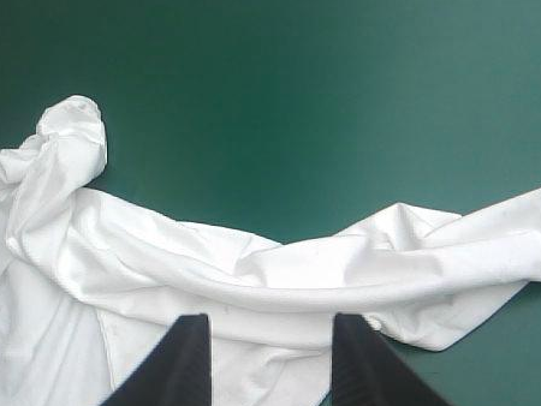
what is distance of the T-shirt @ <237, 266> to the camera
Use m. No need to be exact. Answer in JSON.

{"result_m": 0.51}

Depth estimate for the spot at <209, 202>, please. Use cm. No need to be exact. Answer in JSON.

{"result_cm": 56}

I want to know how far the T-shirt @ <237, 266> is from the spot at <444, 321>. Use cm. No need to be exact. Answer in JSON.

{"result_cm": 17}

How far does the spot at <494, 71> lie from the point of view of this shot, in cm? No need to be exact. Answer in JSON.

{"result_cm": 56}

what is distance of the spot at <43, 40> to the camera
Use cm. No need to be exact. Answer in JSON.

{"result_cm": 72}

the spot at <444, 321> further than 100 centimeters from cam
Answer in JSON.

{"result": false}

